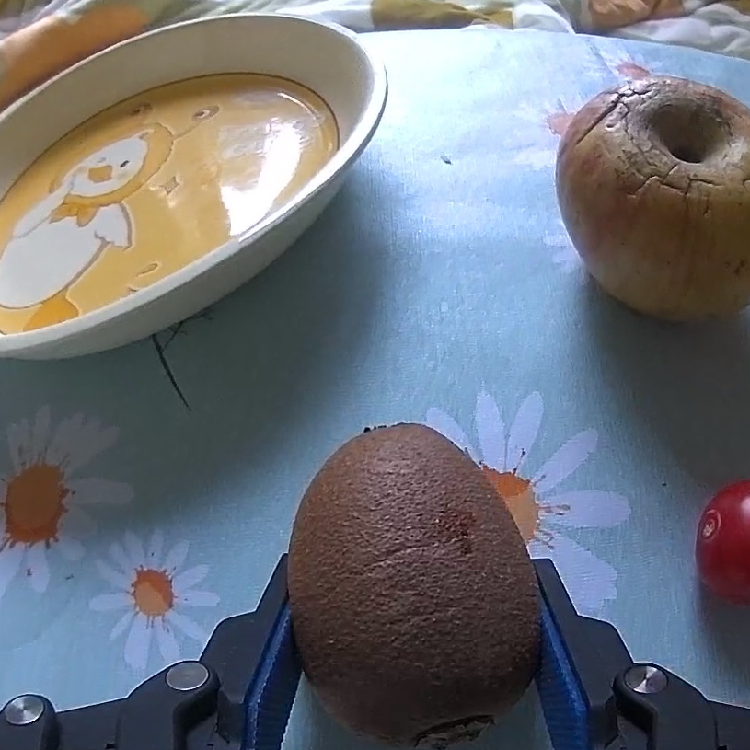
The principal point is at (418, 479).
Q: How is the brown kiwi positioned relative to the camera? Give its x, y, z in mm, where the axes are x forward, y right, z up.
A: (88, -1, -29)
